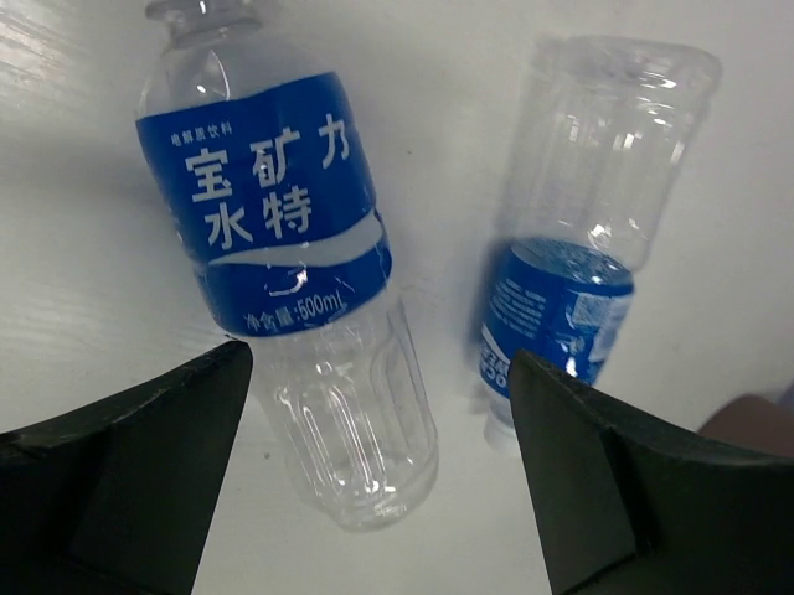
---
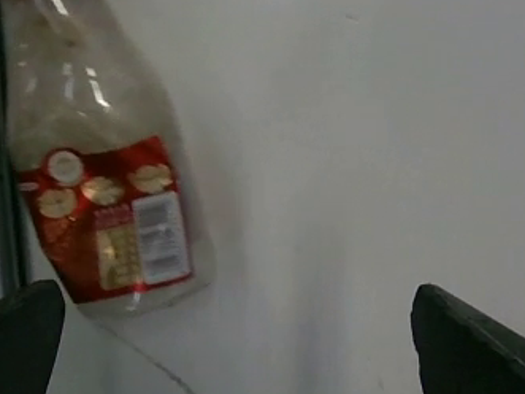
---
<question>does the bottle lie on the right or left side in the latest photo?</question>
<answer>left</answer>
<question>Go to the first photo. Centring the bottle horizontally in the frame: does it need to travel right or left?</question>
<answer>right</answer>
